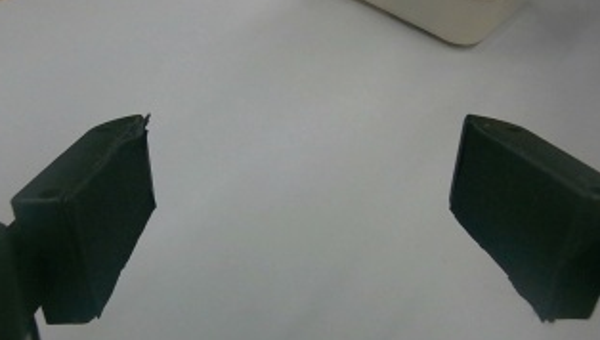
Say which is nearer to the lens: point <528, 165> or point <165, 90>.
Should be point <528, 165>.

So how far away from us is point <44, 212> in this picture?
Roughly 2.6 inches from the viewpoint.

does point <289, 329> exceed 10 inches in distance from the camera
No

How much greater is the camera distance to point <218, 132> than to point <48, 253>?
Close to 8.0 inches.

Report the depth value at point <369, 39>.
Around 13.7 inches.

